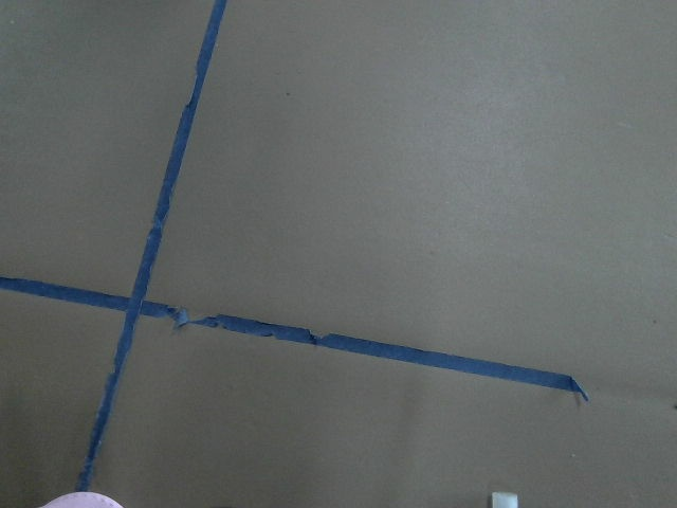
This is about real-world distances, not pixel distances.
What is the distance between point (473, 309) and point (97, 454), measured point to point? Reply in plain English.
It's about 27.2 centimeters.
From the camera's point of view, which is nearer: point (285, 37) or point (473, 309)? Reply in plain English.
Point (473, 309) is in front.
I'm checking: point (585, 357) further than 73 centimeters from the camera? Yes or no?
No
